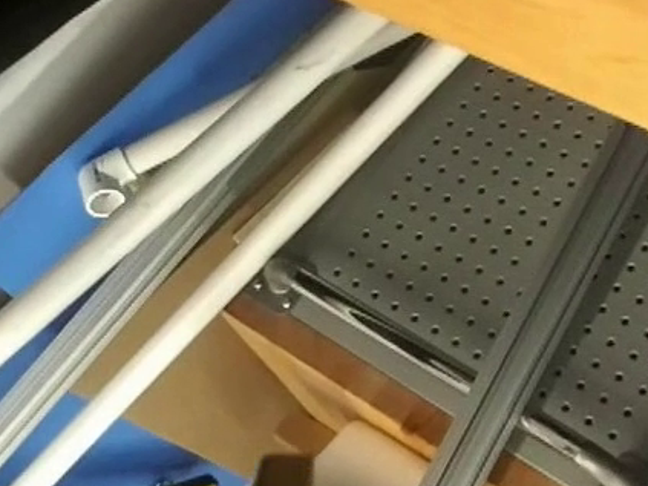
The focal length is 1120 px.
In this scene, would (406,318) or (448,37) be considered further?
(406,318)

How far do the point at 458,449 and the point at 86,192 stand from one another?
584mm

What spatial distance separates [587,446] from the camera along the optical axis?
0.990 meters

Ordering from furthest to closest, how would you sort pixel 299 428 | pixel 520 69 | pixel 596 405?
pixel 299 428 > pixel 596 405 > pixel 520 69

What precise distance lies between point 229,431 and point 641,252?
886mm

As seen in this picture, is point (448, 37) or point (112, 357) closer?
point (448, 37)

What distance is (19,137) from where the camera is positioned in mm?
1303

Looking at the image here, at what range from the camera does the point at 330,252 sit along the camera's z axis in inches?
47.28

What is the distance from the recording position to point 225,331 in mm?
1636

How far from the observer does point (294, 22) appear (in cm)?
144.7

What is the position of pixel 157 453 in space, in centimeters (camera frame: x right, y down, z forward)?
(-26.9, 34.2, 182.2)

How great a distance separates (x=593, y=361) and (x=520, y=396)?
0.115 meters

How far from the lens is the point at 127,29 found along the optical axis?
4.457ft

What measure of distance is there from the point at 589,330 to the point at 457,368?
137mm

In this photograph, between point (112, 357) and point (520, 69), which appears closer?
point (520, 69)

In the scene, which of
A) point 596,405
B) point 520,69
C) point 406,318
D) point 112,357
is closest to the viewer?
point 520,69

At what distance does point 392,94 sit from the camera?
1130mm

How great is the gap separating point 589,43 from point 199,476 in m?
1.575

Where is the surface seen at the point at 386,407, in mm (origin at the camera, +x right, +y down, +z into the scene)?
(64, 165, 1116)

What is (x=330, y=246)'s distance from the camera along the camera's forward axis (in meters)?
1.205

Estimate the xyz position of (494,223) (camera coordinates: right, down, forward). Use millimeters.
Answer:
(177, -20, 1162)

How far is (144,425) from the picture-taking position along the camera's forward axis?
5.526 ft

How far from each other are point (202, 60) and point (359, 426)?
19.38 inches
